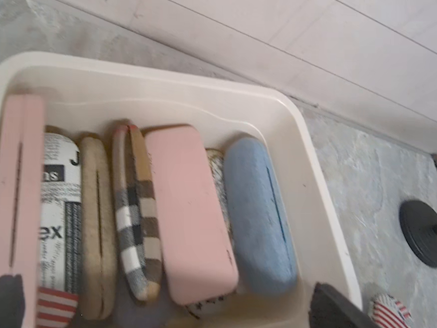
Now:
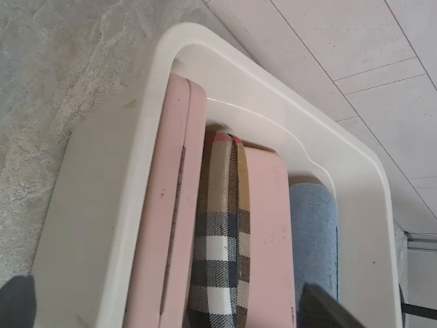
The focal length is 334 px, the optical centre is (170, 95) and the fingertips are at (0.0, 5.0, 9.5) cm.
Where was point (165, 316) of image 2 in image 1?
[15, 267]
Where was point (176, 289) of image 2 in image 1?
[25, 246]
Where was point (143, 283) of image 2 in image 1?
out of view
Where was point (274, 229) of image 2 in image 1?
[195, 189]
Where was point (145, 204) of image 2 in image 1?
out of view
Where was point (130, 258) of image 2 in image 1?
out of view
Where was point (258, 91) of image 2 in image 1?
[144, 83]
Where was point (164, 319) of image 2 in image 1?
[14, 270]
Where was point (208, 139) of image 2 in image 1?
[110, 135]
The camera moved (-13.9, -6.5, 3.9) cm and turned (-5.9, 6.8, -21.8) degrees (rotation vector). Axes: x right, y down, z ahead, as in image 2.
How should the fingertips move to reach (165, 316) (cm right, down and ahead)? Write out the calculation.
In image 1: (15, 267)
Lens distortion: small
With the camera's turn undone = (15, 267) rotated by (5.9, -6.8, 21.8) degrees = (-78, 159)
Parallax in x = -78 - 165 = -243 px
Pixels from centre = -78 - 170 = -248 px
Depth = (focal length · move right - pixels from centre · move ahead) / parallax = (334 · (-13.9) - (-248) · 3.9) / (-243) = (-4642.6 - (-967.2)) / (-243) = -3675.4 / (-243) = 15.1 cm
Right of the camera ≈ -0.2 cm
Down from the camera ≈ 9.3 cm
Offset = (right, down, depth) - fingertips = (-0.2, 9.3, 15.1) - (0.0, 5.0, 9.5) = (-0.2, 4.3, 5.6) cm
If I closed now, would that point be between the fingertips? no
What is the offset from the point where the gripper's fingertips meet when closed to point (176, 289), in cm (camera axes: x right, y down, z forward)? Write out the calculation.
In image 1: (25, 246)
Lens distortion: small
With the camera's turn undone = (25, 246) rotated by (5.9, -6.8, 21.8) degrees = (-61, 143)
Parallax in x = -61 - 176 = -237 px
Pixels from centre = -61 - 170 = -231 px
Depth = (focal length · move right - pixels from centre · move ahead) / parallax = (334 · (-13.9) - (-231) · 3.9) / (-237) = (-4642.6 - (-900.9)) / (-237) = -3741.7 / (-237) = 15.8 cm
Right of the camera ≈ 0.3 cm
Down from the camera ≈ 8.5 cm
Offset = (right, down, depth) - fingertips = (0.3, 8.5, 15.8) - (0.0, 5.0, 9.5) = (0.3, 3.5, 6.3) cm
If I closed now, would that point be between the fingertips? no
